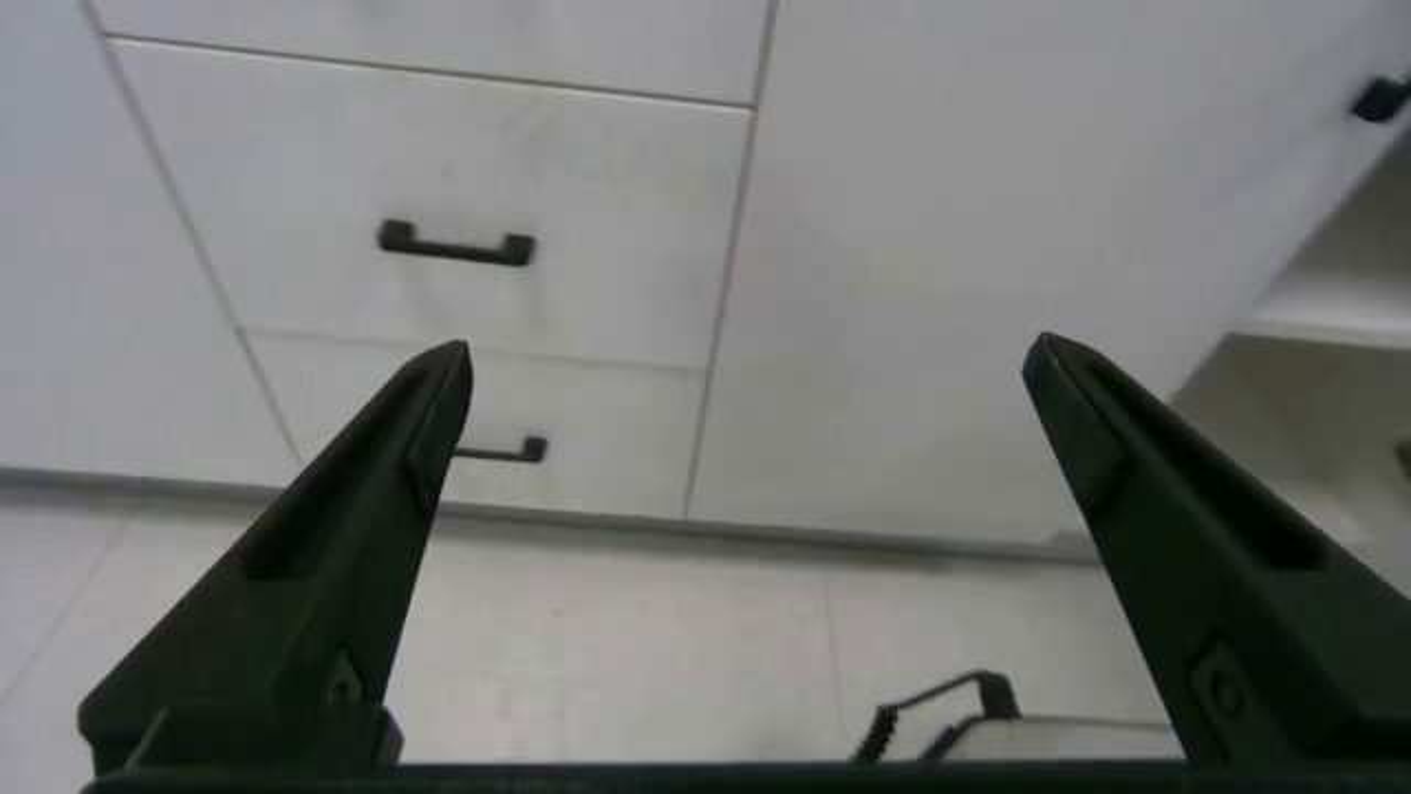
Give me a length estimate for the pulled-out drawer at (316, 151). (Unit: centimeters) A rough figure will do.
close to 37 cm
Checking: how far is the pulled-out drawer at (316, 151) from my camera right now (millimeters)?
460 mm.
